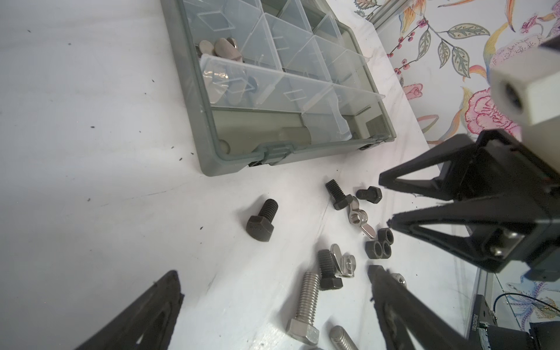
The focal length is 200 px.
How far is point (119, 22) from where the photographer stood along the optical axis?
16.3 cm

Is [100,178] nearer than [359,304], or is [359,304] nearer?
[100,178]

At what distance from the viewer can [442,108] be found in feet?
1.941

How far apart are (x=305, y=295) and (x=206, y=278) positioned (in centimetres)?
8.7

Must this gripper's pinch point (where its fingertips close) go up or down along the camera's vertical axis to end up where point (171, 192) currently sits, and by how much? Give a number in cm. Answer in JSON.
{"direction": "up", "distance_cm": 3.5}

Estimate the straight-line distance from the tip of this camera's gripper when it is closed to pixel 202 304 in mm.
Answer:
77

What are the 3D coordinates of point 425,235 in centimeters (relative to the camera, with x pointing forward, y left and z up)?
(16.2, -12.3, -5.1)

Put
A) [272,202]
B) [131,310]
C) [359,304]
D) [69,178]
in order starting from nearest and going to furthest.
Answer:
1. [131,310]
2. [69,178]
3. [272,202]
4. [359,304]

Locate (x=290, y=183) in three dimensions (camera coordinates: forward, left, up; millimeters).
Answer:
(218, -15, -14)

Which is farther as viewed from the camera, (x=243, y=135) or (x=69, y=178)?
(x=243, y=135)

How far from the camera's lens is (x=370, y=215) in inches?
11.49

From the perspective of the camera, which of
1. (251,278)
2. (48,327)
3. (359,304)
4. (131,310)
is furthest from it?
(359,304)

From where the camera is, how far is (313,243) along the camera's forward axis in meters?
0.211

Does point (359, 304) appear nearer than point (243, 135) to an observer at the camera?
No

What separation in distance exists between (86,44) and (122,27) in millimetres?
33

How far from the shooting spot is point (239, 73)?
15.3 cm

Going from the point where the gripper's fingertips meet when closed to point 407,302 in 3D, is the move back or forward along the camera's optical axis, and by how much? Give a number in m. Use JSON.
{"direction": "back", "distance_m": 0.022}

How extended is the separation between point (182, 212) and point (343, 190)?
0.205m

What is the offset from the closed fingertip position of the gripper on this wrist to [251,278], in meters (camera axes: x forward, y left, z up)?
(0.068, 0.021, -0.033)

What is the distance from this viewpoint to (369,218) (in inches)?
11.29

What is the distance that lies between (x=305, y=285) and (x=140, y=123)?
0.187 metres

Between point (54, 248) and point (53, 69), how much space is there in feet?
0.352

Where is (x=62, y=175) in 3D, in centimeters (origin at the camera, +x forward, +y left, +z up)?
(11.6, 12.7, -0.3)

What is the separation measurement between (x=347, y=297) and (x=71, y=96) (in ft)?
0.954

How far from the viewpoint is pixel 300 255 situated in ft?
0.646

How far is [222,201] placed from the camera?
167mm

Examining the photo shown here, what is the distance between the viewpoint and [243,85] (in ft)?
0.558
